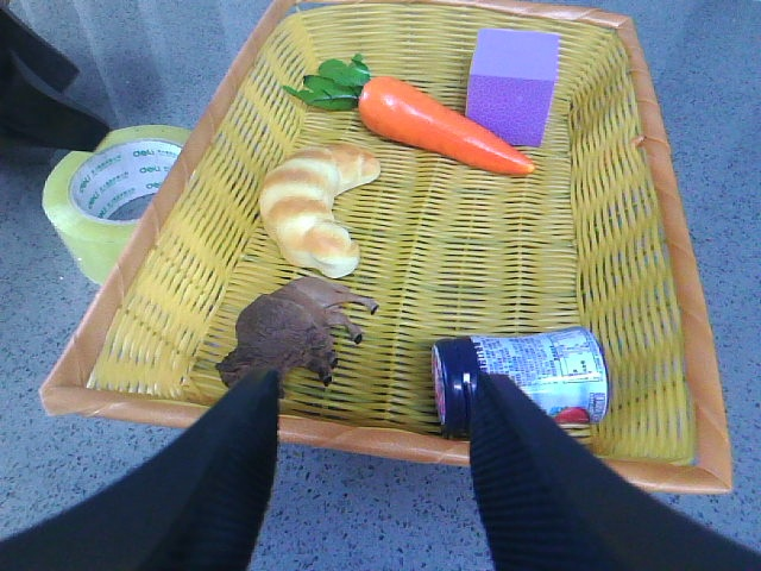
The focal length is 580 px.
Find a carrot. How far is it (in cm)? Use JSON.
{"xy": [397, 112], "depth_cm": 43.6}
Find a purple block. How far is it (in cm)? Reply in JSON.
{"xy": [514, 66], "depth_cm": 41.7}
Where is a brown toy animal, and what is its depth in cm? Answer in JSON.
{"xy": [283, 327], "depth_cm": 31.4}
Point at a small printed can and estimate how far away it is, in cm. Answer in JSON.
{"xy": [559, 368], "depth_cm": 28.1}
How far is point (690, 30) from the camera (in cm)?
57.2
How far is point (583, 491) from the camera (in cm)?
7.3
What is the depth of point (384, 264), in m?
0.382
